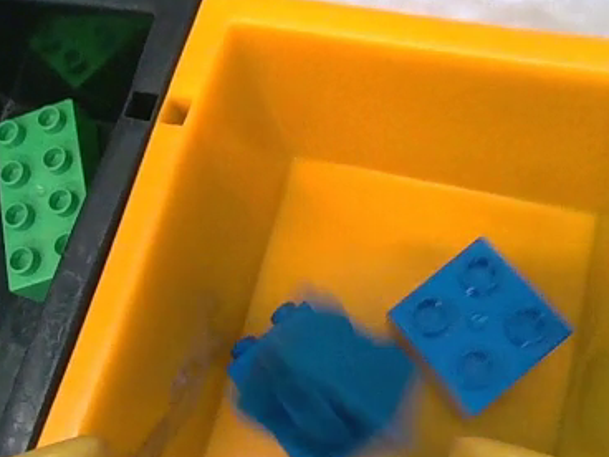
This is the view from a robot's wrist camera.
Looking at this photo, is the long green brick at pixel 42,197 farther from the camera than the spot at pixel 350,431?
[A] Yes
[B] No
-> A
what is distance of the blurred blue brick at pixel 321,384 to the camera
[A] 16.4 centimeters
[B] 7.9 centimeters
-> A
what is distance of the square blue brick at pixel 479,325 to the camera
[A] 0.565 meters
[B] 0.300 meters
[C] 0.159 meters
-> C
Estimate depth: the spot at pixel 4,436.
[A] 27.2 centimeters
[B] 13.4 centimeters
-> B
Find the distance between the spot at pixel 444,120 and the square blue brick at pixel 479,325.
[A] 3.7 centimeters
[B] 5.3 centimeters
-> B
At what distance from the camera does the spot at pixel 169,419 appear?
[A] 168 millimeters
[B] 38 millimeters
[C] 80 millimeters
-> A
